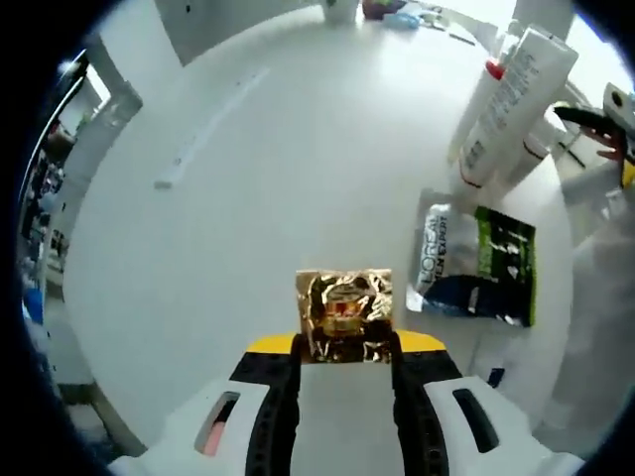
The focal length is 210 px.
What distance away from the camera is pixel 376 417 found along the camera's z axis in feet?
0.421

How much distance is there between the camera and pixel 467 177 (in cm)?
15.0

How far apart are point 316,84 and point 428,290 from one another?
322 millimetres

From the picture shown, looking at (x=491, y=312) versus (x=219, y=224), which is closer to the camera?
(x=491, y=312)

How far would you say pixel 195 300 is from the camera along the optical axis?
6.50 inches

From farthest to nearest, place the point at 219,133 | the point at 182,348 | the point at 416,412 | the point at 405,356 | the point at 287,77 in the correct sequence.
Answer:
the point at 287,77, the point at 219,133, the point at 182,348, the point at 405,356, the point at 416,412

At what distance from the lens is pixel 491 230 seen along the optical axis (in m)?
0.168

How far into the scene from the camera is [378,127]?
22.0 centimetres

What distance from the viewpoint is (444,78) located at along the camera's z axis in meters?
0.271

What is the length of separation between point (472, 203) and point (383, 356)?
16.9cm

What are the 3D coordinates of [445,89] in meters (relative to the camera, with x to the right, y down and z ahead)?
(0.188, -0.267, 0.255)

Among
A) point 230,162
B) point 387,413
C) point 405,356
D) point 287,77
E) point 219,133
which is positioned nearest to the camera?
point 405,356

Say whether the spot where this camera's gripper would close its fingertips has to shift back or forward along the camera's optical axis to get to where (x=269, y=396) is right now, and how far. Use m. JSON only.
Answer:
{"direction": "back", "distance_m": 0.069}

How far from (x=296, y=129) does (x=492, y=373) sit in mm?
340

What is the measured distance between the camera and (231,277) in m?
0.171

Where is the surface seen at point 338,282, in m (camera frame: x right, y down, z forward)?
(0.001, 0.024, 0.130)

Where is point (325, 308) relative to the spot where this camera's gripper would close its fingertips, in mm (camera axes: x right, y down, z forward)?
(-5, -10, 2)

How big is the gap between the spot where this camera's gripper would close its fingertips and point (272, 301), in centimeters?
6.5

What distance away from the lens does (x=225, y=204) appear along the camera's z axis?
0.195 metres

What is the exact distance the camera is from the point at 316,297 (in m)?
0.131

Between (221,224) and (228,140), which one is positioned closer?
(221,224)

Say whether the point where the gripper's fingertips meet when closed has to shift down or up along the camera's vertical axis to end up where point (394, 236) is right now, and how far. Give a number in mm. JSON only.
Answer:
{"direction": "up", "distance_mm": 57}

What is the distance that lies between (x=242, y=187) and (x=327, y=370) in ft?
0.629

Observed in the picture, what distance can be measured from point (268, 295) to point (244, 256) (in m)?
0.042

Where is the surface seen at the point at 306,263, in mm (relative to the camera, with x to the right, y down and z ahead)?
(-26, 16, 173)

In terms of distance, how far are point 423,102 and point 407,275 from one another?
253mm

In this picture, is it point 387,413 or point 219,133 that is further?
point 219,133
